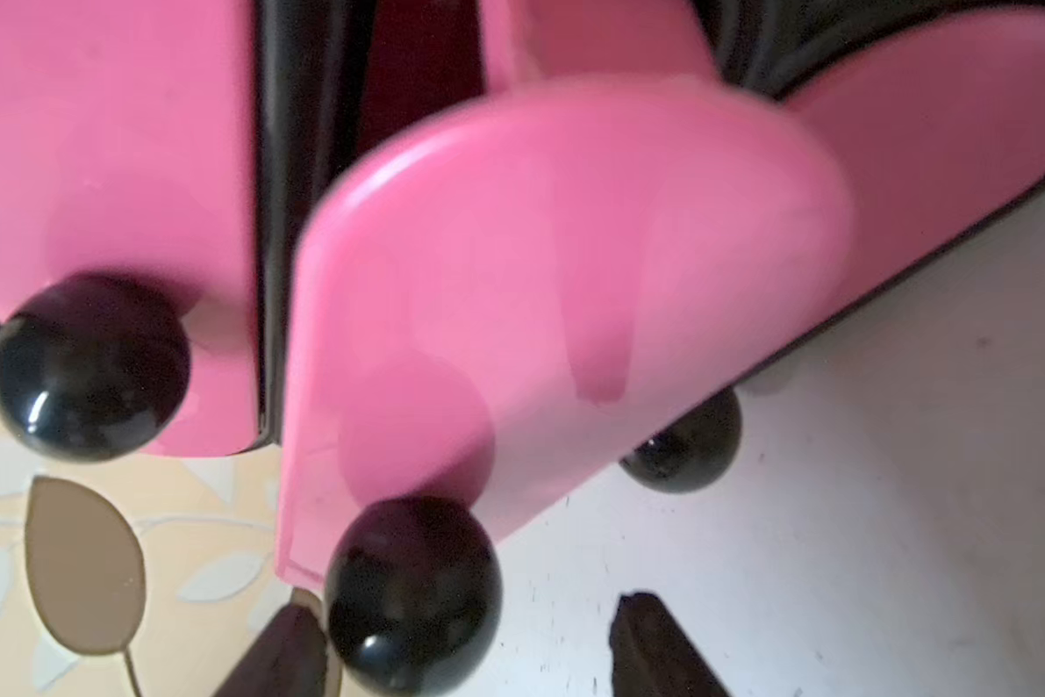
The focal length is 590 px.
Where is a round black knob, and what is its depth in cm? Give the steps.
Pixel: (88, 351)
Edge pixels: (62, 283), (119, 455)
Apparent size = √((119 − 62)² + (455 − 283)²) = 181 px
Physical size ≈ 2.7 cm
Depth = focal length × physical size / apparent size = 590 × 2.7 / 181 = 8.8 cm
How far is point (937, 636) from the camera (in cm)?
11.0
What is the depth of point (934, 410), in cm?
11.5
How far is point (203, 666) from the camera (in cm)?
49.4
